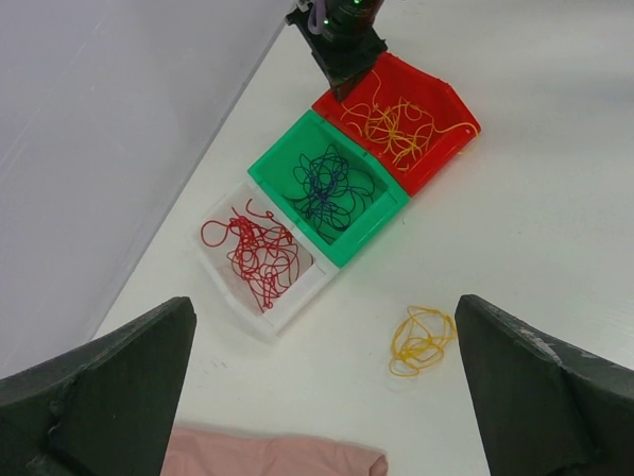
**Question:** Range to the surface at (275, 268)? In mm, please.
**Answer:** Approximately 608 millimetres

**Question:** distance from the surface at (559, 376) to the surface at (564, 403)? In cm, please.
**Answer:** Approximately 0.5 centimetres

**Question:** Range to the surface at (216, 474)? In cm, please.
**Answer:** Approximately 51.6 centimetres

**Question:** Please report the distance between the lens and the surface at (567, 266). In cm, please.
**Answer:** Approximately 46.6 centimetres

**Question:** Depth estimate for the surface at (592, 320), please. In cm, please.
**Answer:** Approximately 43.7 centimetres

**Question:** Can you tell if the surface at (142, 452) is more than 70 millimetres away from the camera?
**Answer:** Yep

